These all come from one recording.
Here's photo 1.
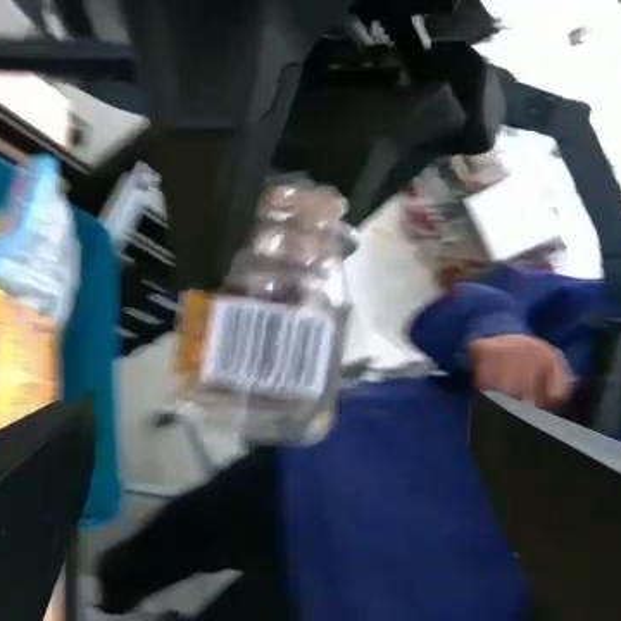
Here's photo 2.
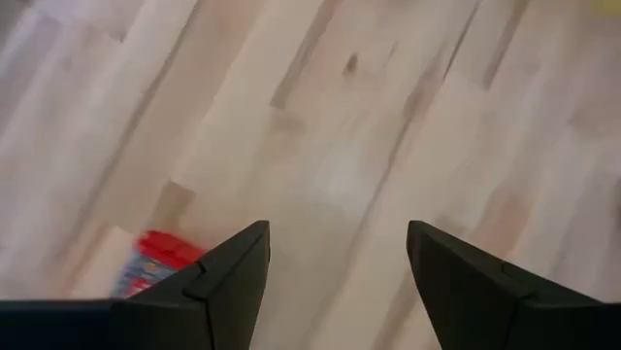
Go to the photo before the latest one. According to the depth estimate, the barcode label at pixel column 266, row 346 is 11.7 cm from the camera.
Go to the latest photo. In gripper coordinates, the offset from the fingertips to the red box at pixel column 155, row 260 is 11.8 cm to the left, 7.1 cm down and 8.4 cm forward.
